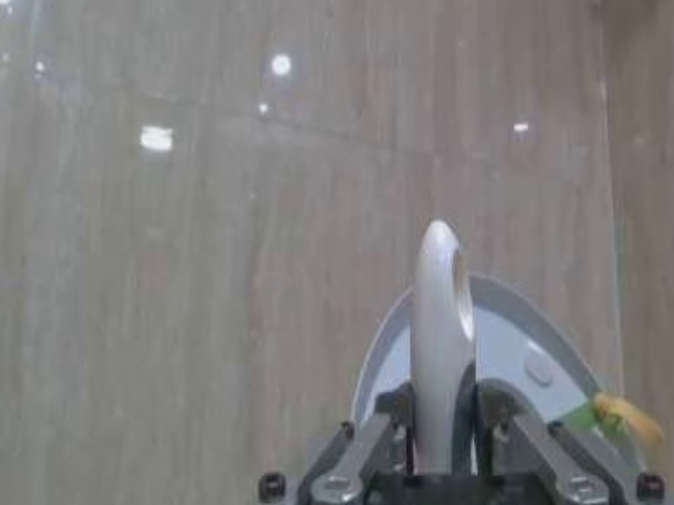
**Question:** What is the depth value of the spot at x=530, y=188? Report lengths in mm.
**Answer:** The depth is 1051 millimeters.

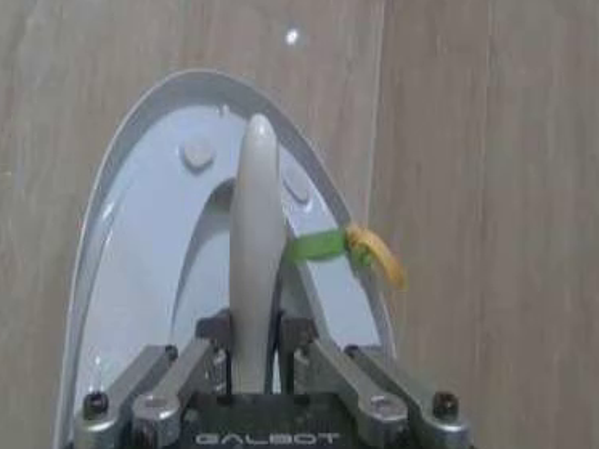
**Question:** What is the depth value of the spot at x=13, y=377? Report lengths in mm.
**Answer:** The depth is 675 millimeters.

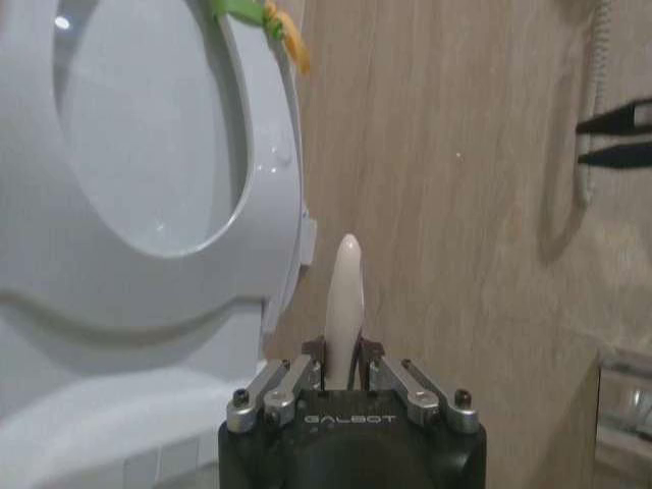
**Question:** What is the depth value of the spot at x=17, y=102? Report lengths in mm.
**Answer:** The depth is 255 millimeters.

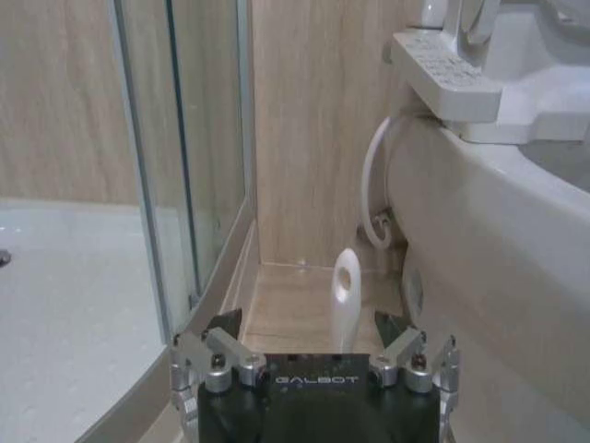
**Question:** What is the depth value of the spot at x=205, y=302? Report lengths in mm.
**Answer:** The depth is 515 millimeters.

